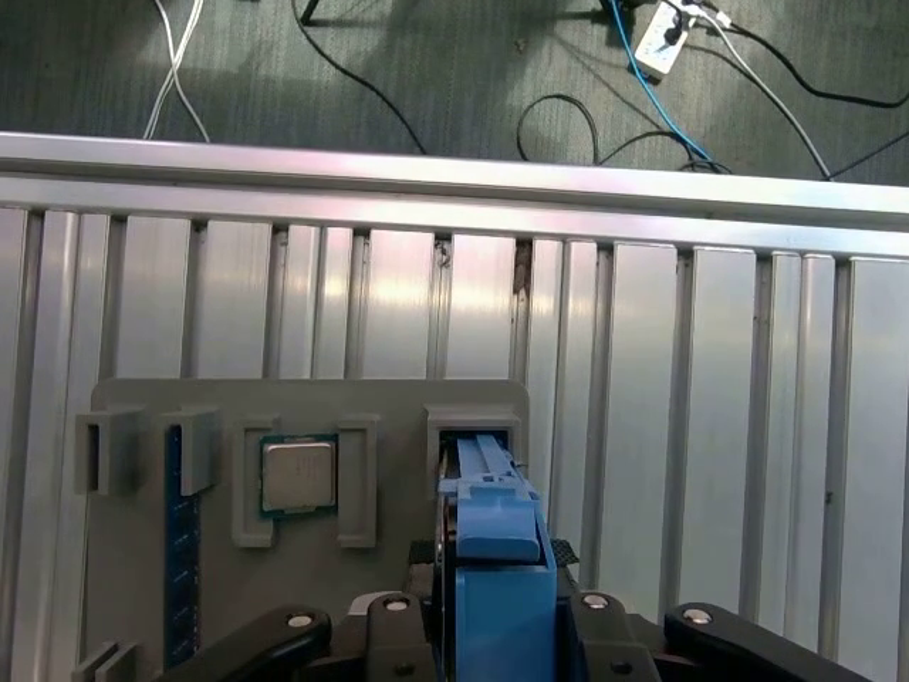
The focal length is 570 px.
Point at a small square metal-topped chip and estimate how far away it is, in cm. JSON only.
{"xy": [298, 468], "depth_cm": 25.5}
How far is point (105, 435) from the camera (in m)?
0.243
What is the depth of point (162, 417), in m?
0.244
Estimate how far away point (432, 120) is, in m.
1.121
